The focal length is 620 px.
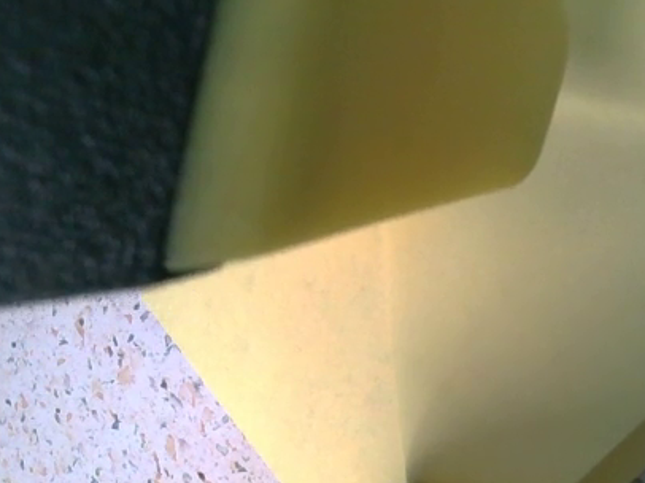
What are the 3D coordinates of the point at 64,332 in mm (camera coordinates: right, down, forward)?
(-62, 22, 157)

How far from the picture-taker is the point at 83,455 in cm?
15.0

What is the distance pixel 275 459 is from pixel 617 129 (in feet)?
0.258

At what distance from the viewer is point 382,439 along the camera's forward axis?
9.6cm

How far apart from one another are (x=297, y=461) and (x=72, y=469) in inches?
2.91

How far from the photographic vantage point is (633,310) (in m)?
0.072

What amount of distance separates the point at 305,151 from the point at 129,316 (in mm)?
115

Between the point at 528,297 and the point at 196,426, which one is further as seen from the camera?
the point at 196,426

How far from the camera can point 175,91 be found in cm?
3.2

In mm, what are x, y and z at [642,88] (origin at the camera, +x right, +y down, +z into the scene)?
(38, -19, 72)

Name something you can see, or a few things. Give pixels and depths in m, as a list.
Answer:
- yellow sheet (634, 274): 0.072 m

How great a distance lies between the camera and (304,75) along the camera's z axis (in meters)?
0.033

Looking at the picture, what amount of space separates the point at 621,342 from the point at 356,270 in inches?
1.68

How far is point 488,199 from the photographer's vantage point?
0.085 m

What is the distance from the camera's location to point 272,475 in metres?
0.111

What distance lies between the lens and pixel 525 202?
82mm

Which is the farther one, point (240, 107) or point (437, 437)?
point (437, 437)

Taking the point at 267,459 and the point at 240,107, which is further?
the point at 267,459
